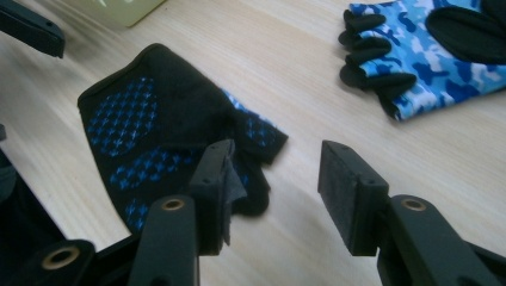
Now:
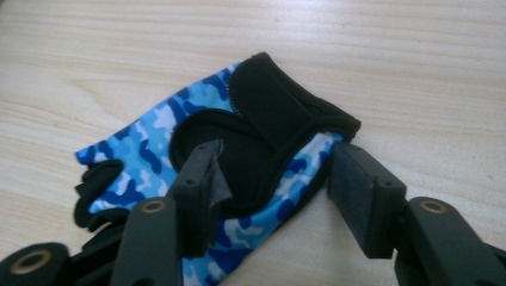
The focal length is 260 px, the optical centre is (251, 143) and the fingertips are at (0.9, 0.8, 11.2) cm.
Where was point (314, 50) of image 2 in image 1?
out of view
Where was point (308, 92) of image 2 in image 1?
out of view
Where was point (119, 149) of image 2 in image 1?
[384, 11]
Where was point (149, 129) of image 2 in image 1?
[409, 6]
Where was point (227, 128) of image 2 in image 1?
[469, 25]
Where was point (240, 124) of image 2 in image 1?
[485, 23]
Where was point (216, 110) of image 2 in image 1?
[465, 9]
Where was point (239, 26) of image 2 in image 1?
out of view
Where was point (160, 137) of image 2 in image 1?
[419, 12]
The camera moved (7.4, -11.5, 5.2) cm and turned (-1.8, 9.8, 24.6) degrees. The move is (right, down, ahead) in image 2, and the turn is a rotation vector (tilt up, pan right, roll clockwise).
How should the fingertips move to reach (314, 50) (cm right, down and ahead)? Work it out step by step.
Match in image 1: out of view, so can't triangulate
Depth: about 14.2 cm
Right of the camera = (x - centre x) * depth / focal length = (314 - 251) * 14.2 / 260 = 3.4 cm
Down from the camera = (y - centre y) * depth / focal length = (50 - 143) * 14.2 / 260 = -5.1 cm
From the fingertips = (right, down, depth) - fingertips = (3.4, -5.1, 14.2) - (0.9, 0.8, 11.2) = (2.5, -5.9, 3.0) cm
Between the fingers? no
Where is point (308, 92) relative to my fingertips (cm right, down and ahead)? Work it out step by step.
Match in image 1: out of view, so can't triangulate
Depth: about 12.2 cm
Right of the camera = (x - centre x) * depth / focal length = (308 - 251) * 12.2 / 260 = 2.7 cm
Down from the camera = (y - centre y) * depth / focal length = (92 - 143) * 12.2 / 260 = -2.4 cm
From the fingertips = (right, down, depth) - fingertips = (2.7, -2.4, 12.2) - (0.9, 0.8, 11.2) = (1.8, -3.2, 1.0) cm
Between the fingers? no
